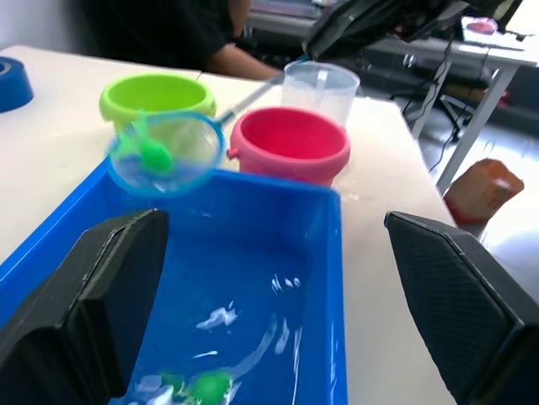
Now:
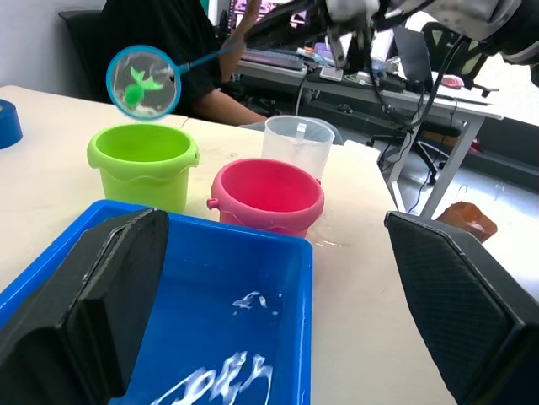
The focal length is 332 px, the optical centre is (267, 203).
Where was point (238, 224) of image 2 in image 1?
[260, 173]
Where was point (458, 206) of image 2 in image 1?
[483, 163]
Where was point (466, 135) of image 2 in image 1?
[496, 85]
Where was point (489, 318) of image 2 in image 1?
on the gripper
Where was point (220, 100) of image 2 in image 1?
[232, 56]
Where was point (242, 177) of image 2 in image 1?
[262, 127]
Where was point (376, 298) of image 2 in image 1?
hidden
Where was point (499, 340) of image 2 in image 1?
on the gripper
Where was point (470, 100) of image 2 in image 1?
[503, 47]
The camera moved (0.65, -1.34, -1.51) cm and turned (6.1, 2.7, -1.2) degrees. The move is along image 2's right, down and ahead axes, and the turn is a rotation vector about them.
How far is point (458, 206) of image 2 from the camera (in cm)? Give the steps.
Match in image 1: (483, 163)
Lens distortion: small
With the camera's turn undone = (483, 163) rotated by (-6.1, -2.7, 1.2) degrees = (461, 203)
Parallax in x = 461 - 458 = 3 px, too small to triangulate
Depth ~ 138.4 cm
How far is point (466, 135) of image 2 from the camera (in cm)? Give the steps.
Match in image 1: (496, 85)
Lens distortion: small
With the camera's turn undone = (496, 85) rotated by (-6.1, -2.7, 1.2) degrees = (469, 131)
Parallax in y = 131 - 135 = -4 px, too small to triangulate
Depth ~ 111.9 cm
